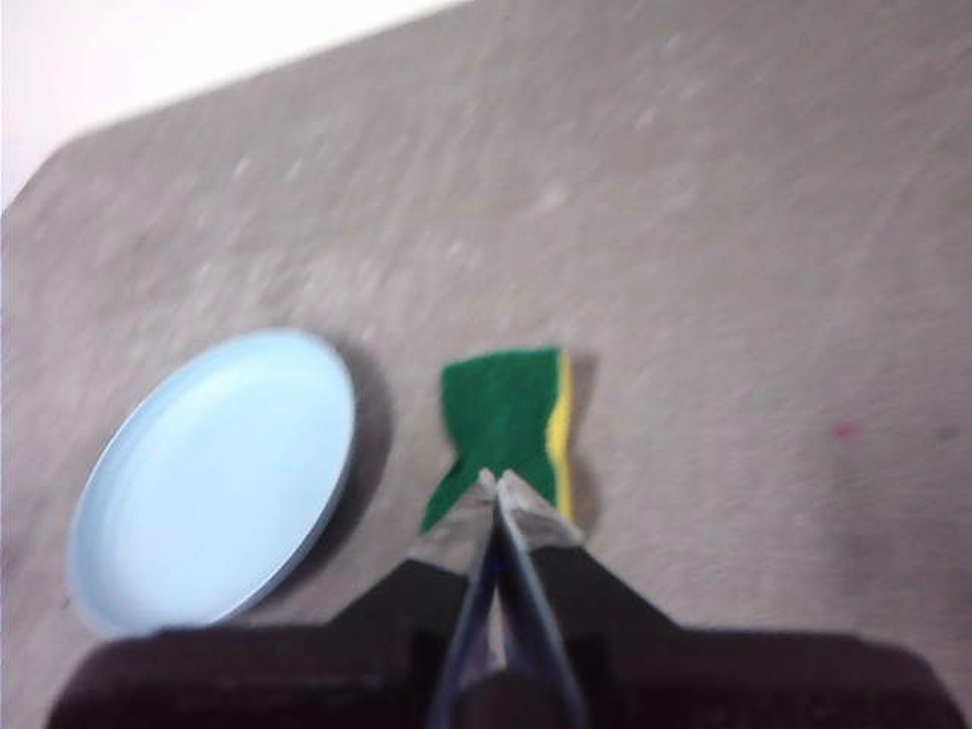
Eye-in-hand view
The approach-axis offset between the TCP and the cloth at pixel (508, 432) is 17.4 centimetres.
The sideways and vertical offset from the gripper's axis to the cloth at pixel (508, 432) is 0.5 centimetres to the right and 7.5 centimetres down.
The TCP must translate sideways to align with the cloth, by 0.5 centimetres to the right.
